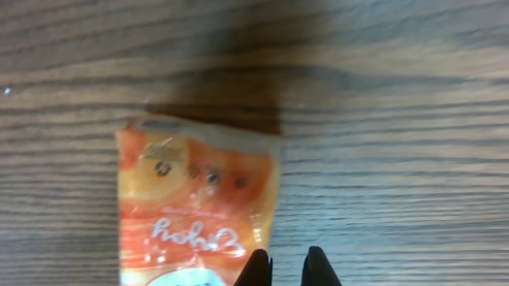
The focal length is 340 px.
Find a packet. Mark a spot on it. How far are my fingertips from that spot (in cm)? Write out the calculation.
Where the fingertips would meet: pixel (277, 266), depth ≈ 9.5 cm
Packet: pixel (200, 168), depth ≈ 11.7 cm
Forward = object depth - fingertip depth = 11.7 - 9.5 = 2.2 cm
Right of the fingertips ≈ -2.7 cm
Down from the fingertips ≈ -2.6 cm
Straight-line distance = sqrt(forward^2 + right^2 + down^2) = sqrt(2.2^2 + (-2.7)^2 + (-2.6)^2) = 4.3 cm
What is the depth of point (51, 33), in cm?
11.6
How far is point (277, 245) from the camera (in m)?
0.144
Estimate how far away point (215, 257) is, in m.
0.125
